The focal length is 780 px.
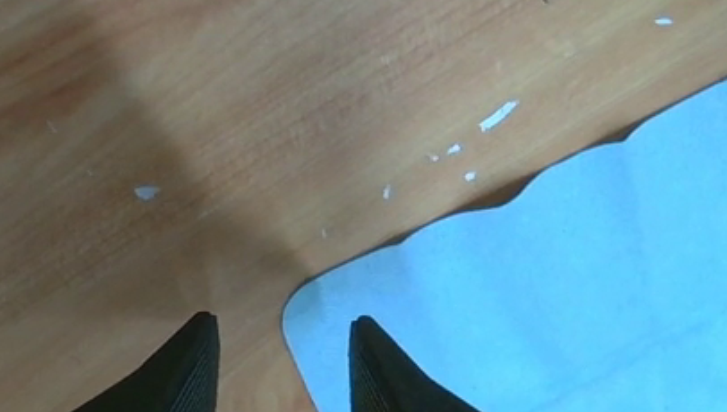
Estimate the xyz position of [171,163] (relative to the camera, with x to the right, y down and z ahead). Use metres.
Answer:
(-0.035, -0.008, 0.137)

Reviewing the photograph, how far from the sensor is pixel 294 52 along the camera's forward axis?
0.136 m

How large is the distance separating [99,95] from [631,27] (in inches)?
4.07

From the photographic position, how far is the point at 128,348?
15.1 cm

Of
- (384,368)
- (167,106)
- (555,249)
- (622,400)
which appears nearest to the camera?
(384,368)

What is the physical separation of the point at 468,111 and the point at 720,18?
0.057 metres

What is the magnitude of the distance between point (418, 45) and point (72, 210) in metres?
0.069

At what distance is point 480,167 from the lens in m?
0.162

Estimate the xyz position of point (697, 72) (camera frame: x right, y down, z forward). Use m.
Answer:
(0.069, -0.028, 0.170)

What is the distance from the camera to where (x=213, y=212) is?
0.144 metres

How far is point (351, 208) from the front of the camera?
0.155 m

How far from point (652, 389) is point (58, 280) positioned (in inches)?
6.26

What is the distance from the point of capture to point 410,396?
99mm

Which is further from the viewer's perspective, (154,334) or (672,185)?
(672,185)

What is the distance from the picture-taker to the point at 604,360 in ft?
0.665

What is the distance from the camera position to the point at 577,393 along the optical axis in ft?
0.674

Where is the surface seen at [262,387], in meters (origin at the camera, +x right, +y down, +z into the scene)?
(-0.022, 0.040, 0.167)

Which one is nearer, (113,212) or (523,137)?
(113,212)

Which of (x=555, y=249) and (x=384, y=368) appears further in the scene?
(x=555, y=249)

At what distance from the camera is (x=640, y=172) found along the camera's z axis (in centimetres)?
17.8

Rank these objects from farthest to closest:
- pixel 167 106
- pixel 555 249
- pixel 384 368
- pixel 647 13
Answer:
pixel 555 249 → pixel 647 13 → pixel 167 106 → pixel 384 368

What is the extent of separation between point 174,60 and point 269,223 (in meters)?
0.037
